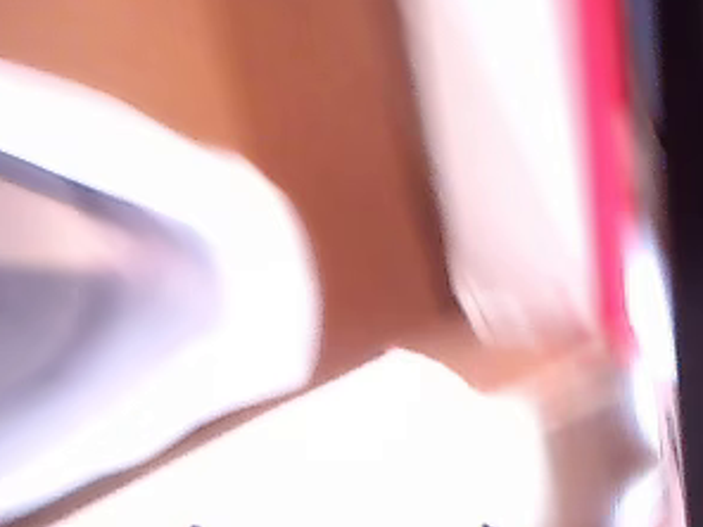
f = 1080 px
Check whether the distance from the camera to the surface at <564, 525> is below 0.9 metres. yes
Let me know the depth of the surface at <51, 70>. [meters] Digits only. 0.250
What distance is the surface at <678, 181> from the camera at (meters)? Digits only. 0.227
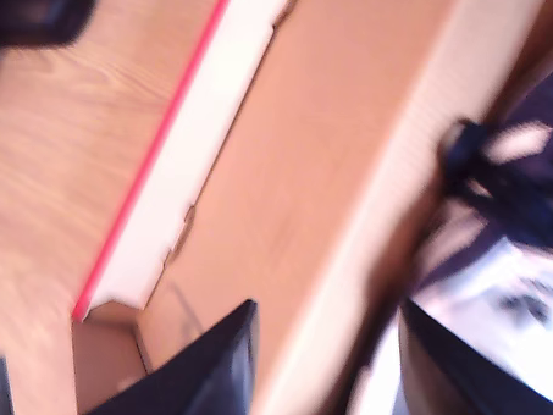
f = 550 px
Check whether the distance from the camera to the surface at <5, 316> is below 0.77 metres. yes
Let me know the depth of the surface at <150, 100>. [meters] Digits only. 0.450
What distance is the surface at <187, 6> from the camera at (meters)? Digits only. 0.456
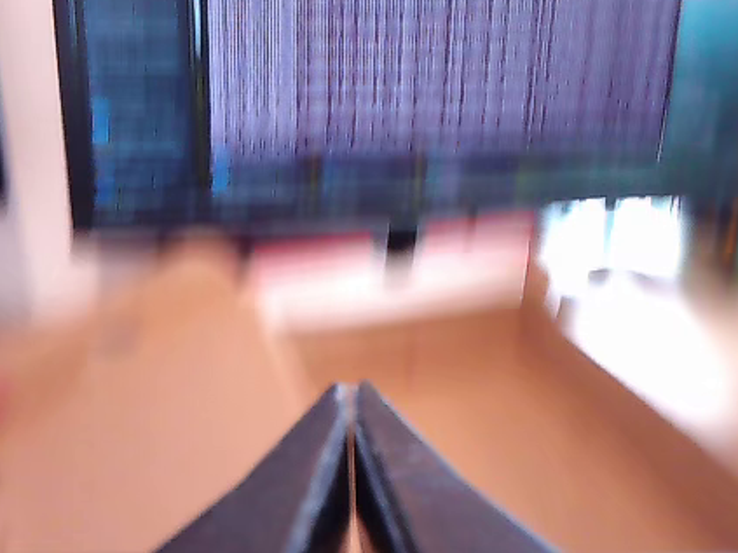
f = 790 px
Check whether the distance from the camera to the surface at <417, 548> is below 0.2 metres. yes
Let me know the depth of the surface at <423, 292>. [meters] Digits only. 0.589
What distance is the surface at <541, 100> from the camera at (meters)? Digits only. 0.591
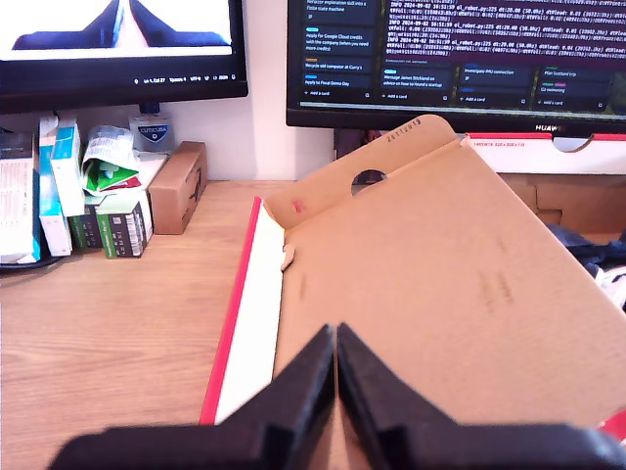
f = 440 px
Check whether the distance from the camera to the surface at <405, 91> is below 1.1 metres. yes
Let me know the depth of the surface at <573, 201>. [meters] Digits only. 0.462
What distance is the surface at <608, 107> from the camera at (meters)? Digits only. 0.455
